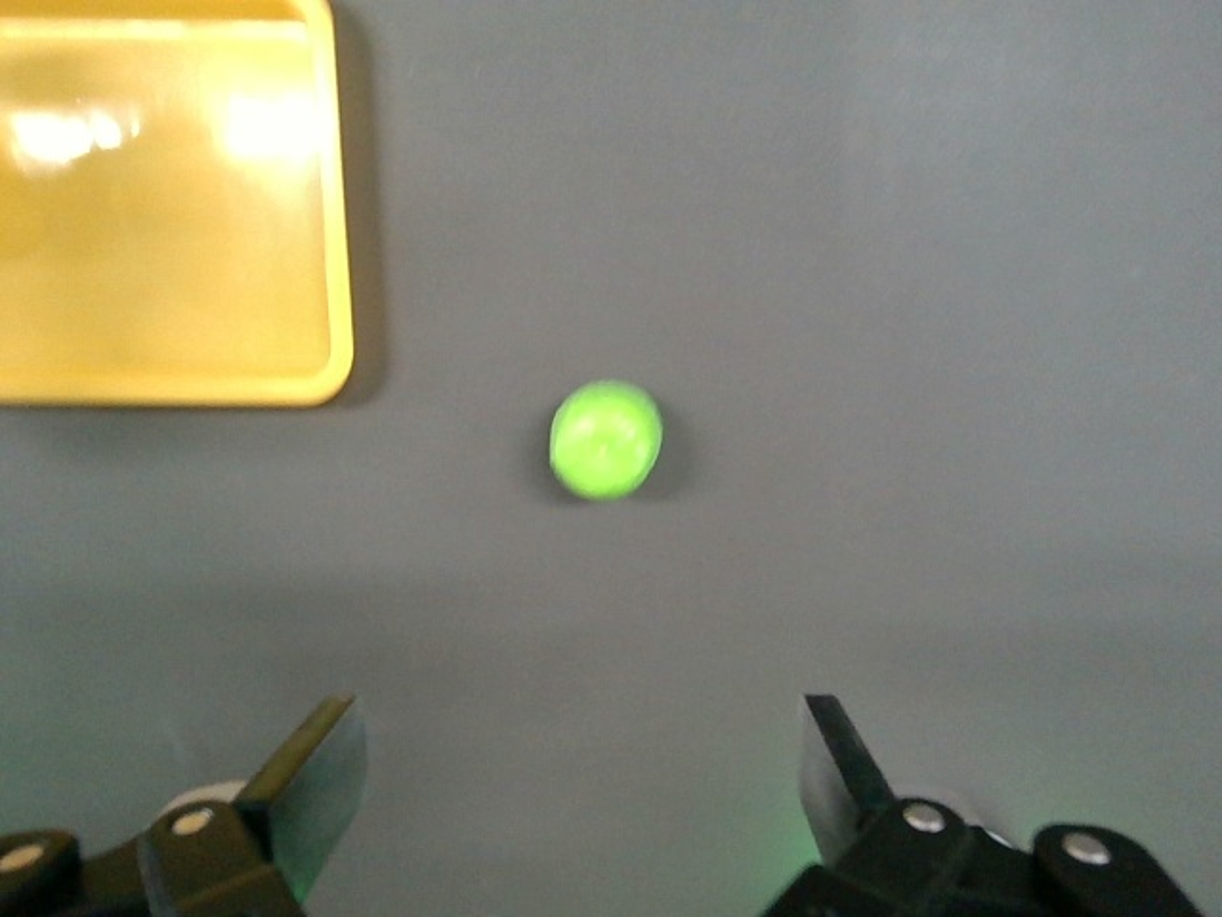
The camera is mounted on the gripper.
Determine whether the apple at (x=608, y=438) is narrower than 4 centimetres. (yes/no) No.
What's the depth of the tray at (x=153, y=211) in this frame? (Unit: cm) 49.5 centimetres.
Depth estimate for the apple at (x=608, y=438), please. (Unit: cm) 45.6 centimetres.
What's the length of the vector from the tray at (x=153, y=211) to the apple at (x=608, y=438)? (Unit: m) 0.347 metres.
